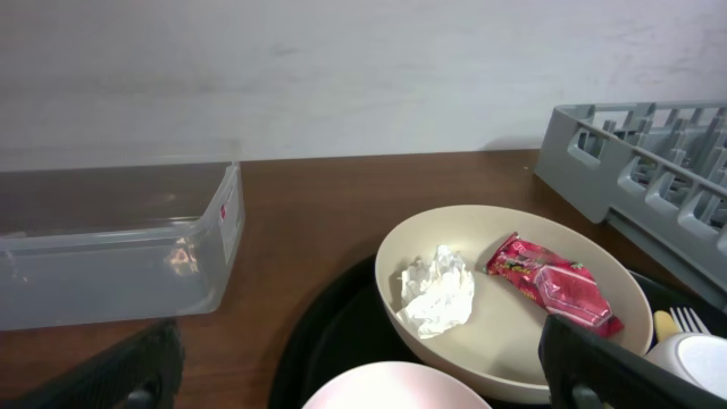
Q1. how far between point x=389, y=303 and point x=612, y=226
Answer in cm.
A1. 32.4 cm

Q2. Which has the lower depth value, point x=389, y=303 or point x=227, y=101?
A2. point x=389, y=303

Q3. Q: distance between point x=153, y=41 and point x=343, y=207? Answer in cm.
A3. 35.1 cm

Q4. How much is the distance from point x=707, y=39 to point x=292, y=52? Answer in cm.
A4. 66.4 cm

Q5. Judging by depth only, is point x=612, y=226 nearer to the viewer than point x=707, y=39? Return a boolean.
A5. true

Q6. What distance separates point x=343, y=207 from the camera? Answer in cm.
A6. 48.5 cm

